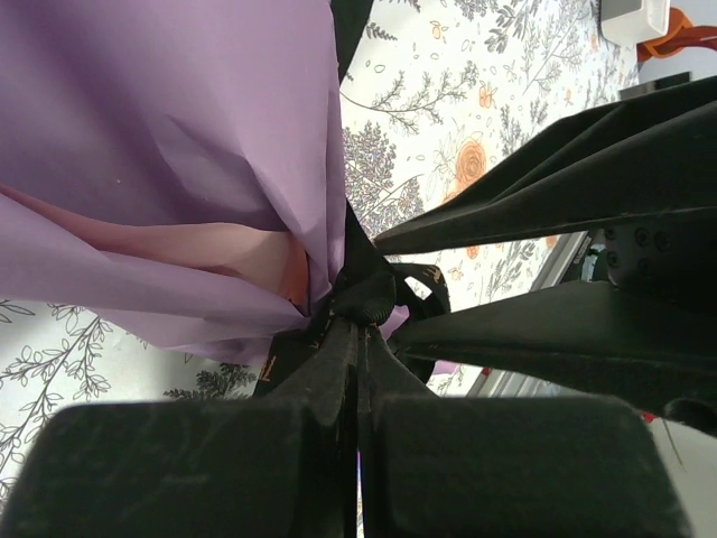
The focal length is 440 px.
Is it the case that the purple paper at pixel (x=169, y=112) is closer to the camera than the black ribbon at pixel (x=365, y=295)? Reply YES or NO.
YES.
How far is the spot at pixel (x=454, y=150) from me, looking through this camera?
The depth of the spot at pixel (x=454, y=150) is 296 mm.
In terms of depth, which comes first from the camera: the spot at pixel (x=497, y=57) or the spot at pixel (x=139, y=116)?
Between the spot at pixel (x=497, y=57) and the spot at pixel (x=139, y=116), the one closer to the camera is the spot at pixel (x=139, y=116).
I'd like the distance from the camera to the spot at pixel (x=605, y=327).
The spot at pixel (x=605, y=327) sits 112 mm from the camera.
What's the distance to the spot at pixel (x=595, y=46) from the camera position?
From the lens, the spot at pixel (x=595, y=46) is about 441 mm away.
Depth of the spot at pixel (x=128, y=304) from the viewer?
The spot at pixel (x=128, y=304) is at a depth of 110 mm.
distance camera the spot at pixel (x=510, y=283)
From the viewpoint of this photo, the spot at pixel (x=510, y=283) is 378 mm away.
